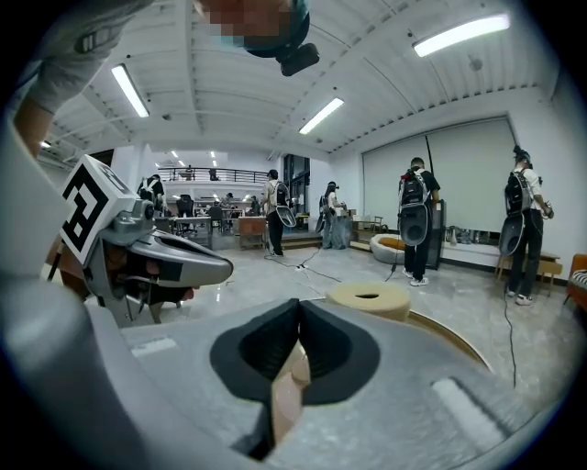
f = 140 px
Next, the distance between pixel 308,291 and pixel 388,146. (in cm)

385 cm

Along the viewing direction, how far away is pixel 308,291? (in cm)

143 cm

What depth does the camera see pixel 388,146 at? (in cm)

282 cm

